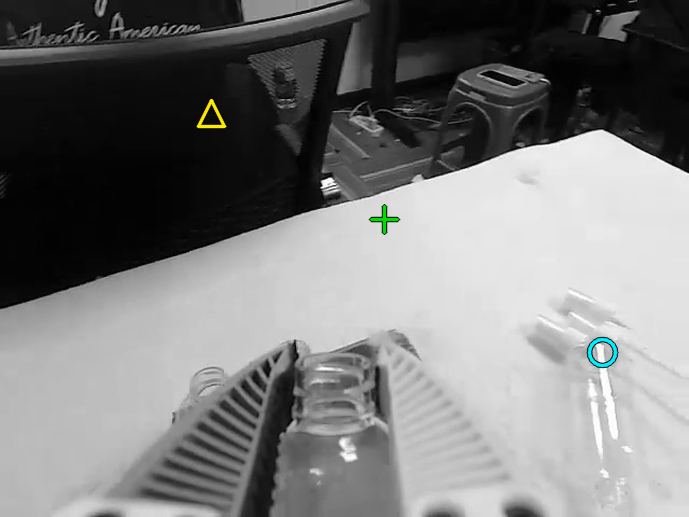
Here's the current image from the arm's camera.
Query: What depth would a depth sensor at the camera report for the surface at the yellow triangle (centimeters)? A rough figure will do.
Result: The surface at the yellow triangle sits about 56 centimeters away.
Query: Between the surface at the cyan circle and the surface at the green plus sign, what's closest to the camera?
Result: The surface at the cyan circle is the nearer one.
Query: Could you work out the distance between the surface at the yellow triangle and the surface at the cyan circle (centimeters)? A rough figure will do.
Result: Estimated: 46 centimeters.
